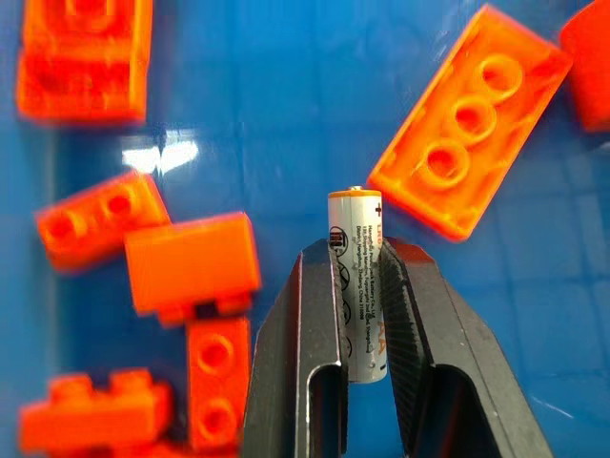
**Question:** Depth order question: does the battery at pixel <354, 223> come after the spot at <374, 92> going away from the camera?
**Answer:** No.

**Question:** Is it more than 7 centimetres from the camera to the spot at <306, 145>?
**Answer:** Yes.

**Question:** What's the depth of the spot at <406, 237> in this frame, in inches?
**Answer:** 4.7

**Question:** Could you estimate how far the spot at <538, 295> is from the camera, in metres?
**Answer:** 0.123

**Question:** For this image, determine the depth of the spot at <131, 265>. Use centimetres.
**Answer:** 10.5

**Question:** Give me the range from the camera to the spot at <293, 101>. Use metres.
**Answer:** 0.132

